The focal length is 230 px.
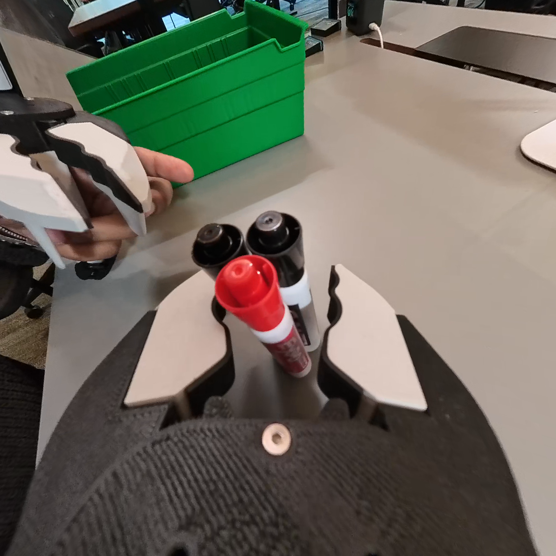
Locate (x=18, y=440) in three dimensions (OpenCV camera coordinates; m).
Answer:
(-0.208, 0.130, 0.187)

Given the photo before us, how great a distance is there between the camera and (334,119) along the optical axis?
31.7cm

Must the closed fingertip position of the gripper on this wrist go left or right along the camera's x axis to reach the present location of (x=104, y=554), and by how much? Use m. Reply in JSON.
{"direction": "left", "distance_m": 0.027}

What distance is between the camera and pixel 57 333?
0.727 feet

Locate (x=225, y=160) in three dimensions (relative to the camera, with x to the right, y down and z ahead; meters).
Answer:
(-0.068, -0.151, 0.301)

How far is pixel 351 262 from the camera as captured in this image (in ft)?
0.648

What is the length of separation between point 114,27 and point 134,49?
146.5 cm

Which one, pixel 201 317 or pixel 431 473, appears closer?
pixel 431 473

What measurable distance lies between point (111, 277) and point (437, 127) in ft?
1.300

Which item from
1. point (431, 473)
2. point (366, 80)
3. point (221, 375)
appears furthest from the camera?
point (366, 80)

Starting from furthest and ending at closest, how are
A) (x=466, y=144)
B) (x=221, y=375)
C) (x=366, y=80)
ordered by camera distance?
(x=366, y=80), (x=466, y=144), (x=221, y=375)

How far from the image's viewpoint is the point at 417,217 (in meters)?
0.207

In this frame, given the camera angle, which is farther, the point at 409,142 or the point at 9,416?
the point at 409,142

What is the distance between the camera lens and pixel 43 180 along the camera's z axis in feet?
0.300

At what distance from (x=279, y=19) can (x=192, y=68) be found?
172mm

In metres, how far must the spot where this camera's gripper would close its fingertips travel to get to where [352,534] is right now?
0.118

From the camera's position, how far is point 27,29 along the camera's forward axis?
49.4 centimetres

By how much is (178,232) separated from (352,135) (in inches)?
9.51

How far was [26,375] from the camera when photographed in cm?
23.2

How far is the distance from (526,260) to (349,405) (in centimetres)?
19.4

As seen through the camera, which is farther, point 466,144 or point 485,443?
point 466,144

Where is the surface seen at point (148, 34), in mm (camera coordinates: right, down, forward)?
(-696, -1310, 1255)

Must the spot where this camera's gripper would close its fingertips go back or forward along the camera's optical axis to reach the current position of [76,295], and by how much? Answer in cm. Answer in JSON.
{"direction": "forward", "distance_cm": 9.7}

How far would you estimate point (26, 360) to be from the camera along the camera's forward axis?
3.493ft

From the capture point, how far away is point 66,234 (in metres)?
0.160

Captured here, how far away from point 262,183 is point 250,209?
0.044 m

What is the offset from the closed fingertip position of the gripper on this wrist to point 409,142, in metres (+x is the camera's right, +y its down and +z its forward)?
(0.148, -0.145, 0.116)
